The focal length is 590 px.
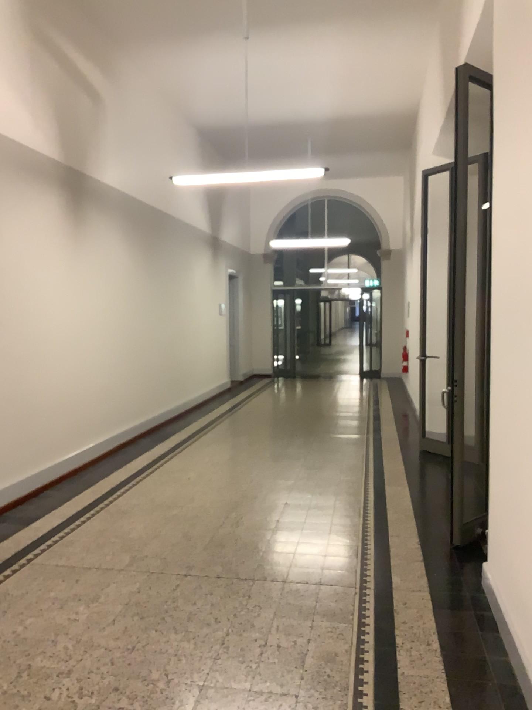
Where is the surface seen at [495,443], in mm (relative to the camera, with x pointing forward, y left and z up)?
(3066, -1198, -500)

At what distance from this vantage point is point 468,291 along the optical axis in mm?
3758

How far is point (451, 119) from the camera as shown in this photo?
387 cm

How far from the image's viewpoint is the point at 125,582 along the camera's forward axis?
11.1 feet

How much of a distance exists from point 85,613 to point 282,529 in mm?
1555

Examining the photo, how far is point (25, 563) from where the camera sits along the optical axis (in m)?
3.65

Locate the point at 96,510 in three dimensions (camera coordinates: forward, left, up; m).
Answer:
(4.58, 1.30, -1.26)

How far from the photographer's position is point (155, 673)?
255cm

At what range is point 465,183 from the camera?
3.75 m

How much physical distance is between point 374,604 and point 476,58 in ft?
11.1

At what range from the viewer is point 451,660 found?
2.62 m

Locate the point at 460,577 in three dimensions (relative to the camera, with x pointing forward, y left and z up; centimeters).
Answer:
(342, -113, -133)

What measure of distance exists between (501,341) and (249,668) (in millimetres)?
1979

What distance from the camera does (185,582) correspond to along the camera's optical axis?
338 centimetres

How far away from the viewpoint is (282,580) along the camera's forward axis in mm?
3414

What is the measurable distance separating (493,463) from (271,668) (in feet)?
4.89
